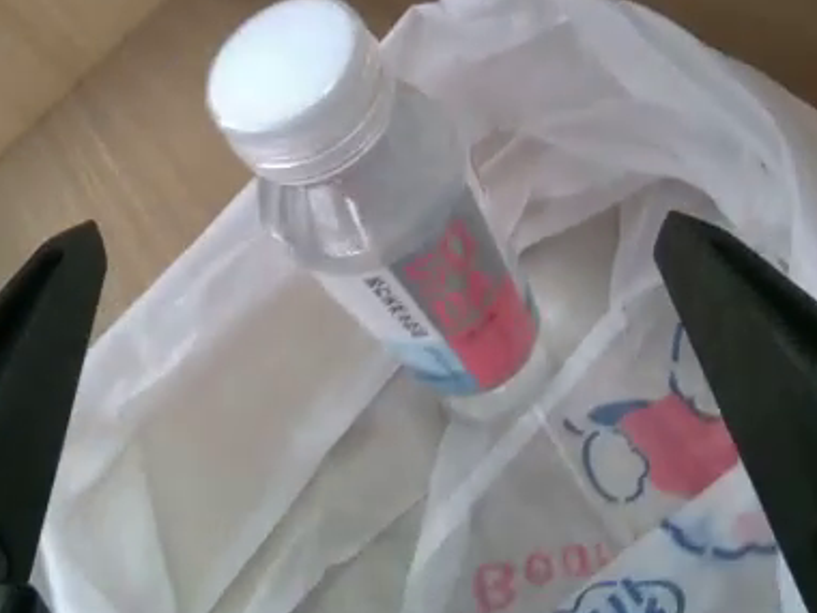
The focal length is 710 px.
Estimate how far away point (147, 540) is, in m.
0.294
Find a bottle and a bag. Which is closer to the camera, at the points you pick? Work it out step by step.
Bottle: pixel (347, 140), depth: about 14.9 cm
Bag: pixel (278, 506), depth: about 30.3 cm
Comparison: 14.9 < 30.3
Answer: bottle
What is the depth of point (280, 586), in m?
0.292
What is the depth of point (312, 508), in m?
0.300
